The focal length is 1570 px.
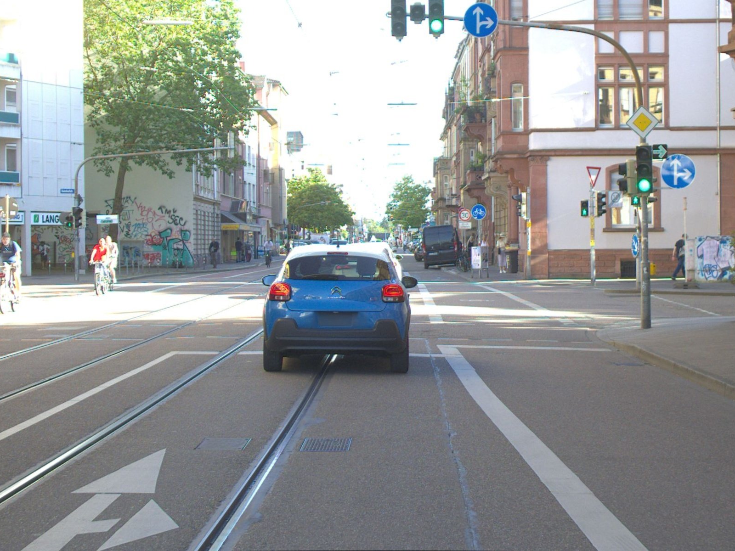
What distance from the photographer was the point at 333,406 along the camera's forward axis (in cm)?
1445

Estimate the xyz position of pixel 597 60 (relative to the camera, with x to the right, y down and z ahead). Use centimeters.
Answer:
(871, -807, 5948)

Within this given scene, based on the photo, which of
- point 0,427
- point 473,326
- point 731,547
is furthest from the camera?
point 473,326

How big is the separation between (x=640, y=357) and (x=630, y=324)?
7.45 metres

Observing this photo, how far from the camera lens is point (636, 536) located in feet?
26.9

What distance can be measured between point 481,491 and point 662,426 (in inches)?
158

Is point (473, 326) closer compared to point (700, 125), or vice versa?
point (473, 326)

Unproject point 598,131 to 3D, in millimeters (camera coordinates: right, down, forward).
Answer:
(8734, -5433, 59557)

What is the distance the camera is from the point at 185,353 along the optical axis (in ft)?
67.9

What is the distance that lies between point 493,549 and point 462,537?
0.33 meters

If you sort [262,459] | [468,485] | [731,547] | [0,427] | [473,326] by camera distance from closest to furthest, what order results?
[731,547] → [468,485] → [262,459] → [0,427] → [473,326]

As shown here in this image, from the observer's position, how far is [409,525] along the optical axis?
845 centimetres

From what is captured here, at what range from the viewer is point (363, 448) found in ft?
37.8

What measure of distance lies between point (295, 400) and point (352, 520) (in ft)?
20.7

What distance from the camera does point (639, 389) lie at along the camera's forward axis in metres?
16.6

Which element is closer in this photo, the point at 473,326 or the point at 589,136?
the point at 473,326

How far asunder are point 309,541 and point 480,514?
50.5 inches

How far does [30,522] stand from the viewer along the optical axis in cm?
858

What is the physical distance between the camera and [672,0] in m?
63.4

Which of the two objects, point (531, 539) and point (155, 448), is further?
point (155, 448)

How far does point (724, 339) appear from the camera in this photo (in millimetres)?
21962

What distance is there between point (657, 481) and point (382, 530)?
252 cm

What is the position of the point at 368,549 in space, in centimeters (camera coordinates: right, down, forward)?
(0, 135, 780)
